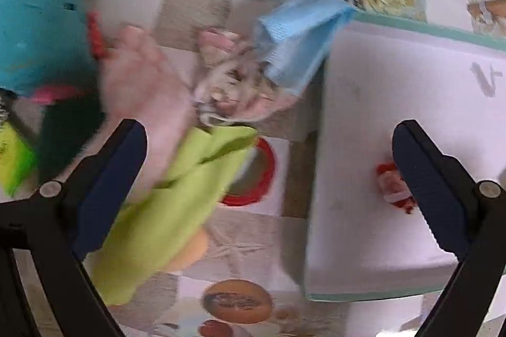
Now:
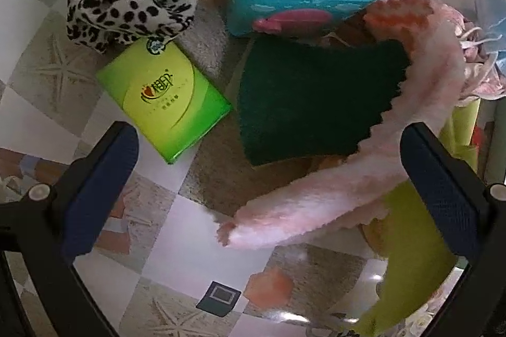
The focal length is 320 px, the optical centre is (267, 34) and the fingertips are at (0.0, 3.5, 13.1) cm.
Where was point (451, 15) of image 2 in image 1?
[215, 40]
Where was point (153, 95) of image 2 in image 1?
out of view
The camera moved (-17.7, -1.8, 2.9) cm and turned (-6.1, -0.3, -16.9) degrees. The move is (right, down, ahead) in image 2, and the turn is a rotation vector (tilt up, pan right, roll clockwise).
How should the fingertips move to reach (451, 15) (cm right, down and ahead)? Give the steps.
Match in image 1: (215, 40)
Lens distortion: too large to triangulate
Depth ≈ 21.6 cm
Right of the camera ≈ 14.1 cm
Down from the camera ≈ -1.5 cm
From the fingertips = (right, down, depth) − fingertips = (14.1, -1.5, 21.6) − (0.0, 3.5, 13.1) = (14.1, -5.0, 8.5) cm
Between the fingers? no
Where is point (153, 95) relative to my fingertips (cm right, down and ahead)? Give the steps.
Match in image 1: out of view, so can't triangulate
Depth ≈ 15.7 cm
Right of the camera ≈ -5.9 cm
Down from the camera ≈ 3.2 cm
From the fingertips = (right, down, depth) − fingertips = (-5.9, 3.2, 15.7) − (0.0, 3.5, 13.1) = (-5.9, -0.3, 2.6) cm
Between the fingers? no
